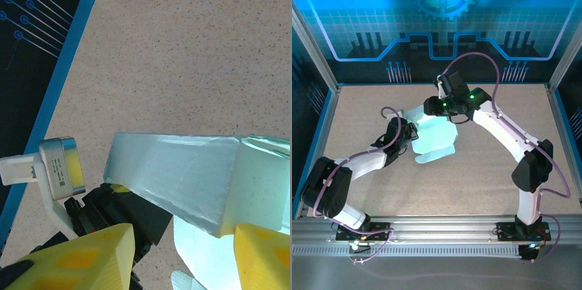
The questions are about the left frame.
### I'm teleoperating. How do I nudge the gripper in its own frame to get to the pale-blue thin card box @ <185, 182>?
Right by 0.001 m / up by 0.011 m / forward by 0.021 m.

